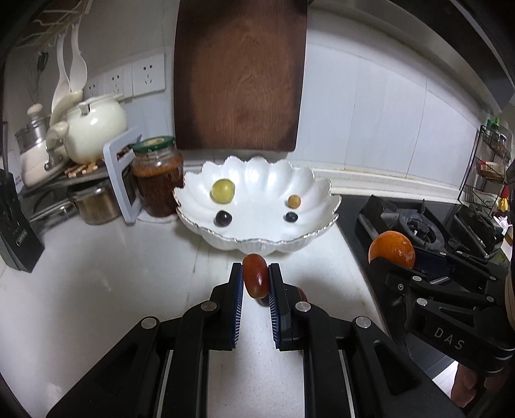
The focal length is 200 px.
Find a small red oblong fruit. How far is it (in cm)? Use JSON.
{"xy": [255, 279], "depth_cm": 11.2}
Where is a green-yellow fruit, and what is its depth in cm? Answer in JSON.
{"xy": [222, 191], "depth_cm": 37.1}
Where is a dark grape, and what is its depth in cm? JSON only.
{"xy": [223, 218], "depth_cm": 32.7}
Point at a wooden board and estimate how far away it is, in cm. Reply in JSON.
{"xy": [239, 74], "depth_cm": 31.4}
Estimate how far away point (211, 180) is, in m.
0.400
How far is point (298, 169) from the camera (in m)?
0.419
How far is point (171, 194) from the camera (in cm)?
34.0
